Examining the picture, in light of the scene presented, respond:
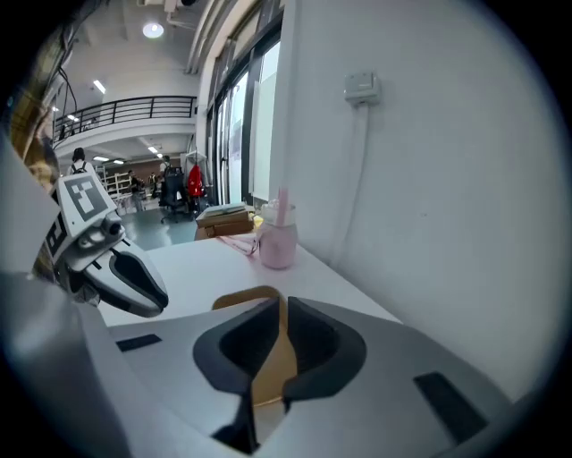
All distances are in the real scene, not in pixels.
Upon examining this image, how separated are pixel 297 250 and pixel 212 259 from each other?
0.269 m

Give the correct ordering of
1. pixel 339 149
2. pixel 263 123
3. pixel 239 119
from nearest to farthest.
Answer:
1. pixel 339 149
2. pixel 263 123
3. pixel 239 119

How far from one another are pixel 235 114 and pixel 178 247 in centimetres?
207.1

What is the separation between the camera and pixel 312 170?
16.60 inches

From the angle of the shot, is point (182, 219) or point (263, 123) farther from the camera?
point (182, 219)

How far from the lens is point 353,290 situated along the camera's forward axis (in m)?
0.291

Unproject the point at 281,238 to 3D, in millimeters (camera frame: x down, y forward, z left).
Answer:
(18, 306, 3)

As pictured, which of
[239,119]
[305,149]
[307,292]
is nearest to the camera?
[307,292]

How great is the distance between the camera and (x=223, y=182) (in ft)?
6.975

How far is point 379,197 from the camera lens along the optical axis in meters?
0.283

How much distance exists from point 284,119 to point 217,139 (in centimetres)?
272.0

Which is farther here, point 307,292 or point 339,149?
point 339,149

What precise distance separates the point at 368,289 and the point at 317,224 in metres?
0.256

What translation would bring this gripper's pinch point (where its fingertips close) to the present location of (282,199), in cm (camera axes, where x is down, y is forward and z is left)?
(-11.9, 17.0, -0.6)

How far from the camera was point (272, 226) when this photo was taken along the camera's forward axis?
30.2cm

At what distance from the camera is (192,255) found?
1.214 feet

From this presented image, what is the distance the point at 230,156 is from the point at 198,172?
104.2 centimetres

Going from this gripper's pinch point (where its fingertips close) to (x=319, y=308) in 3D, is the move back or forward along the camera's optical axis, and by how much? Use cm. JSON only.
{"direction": "back", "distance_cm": 2.2}

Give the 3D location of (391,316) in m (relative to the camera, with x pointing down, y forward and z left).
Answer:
(0.183, 0.213, -0.232)

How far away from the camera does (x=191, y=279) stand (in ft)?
0.914

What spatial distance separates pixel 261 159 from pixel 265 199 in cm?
40.9

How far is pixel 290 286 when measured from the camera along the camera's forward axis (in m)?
0.296

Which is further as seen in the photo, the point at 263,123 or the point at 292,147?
the point at 263,123

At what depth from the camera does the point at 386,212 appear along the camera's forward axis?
27.5 centimetres

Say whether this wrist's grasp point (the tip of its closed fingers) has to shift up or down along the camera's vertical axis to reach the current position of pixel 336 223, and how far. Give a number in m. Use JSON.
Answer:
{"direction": "up", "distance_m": 0.076}

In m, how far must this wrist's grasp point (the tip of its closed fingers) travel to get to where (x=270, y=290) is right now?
0.133

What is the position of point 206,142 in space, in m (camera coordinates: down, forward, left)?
(-2.445, 3.067, 2.117)
